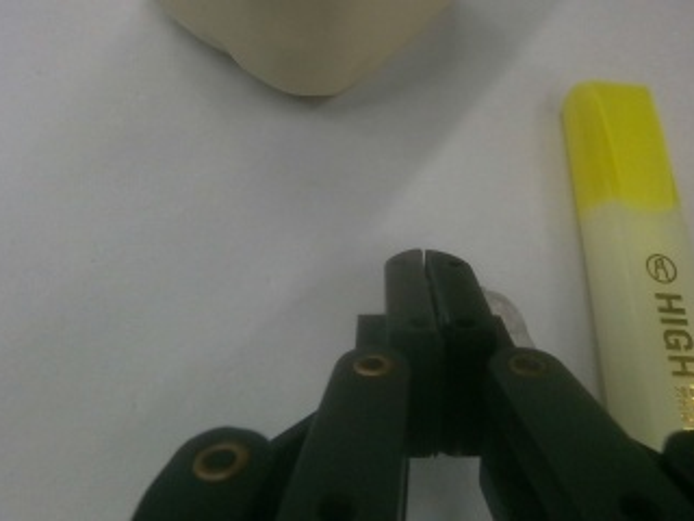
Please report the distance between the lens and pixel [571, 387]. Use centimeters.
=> About 6.4cm
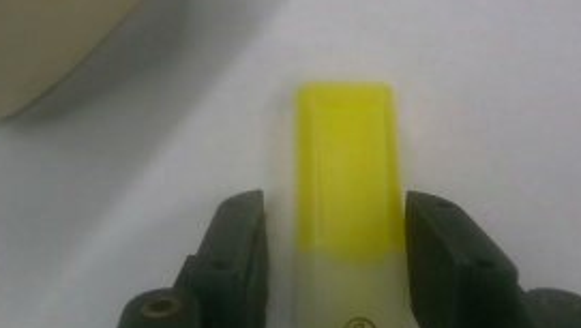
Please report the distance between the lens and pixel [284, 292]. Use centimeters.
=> About 10.6cm
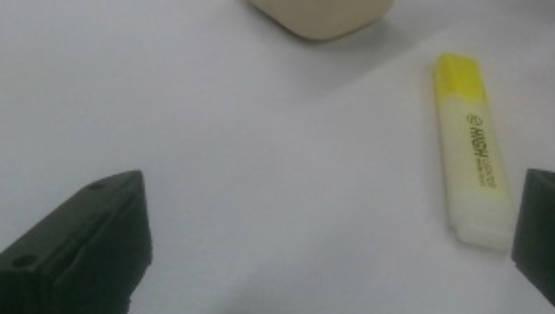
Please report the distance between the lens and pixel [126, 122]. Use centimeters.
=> About 18.7cm
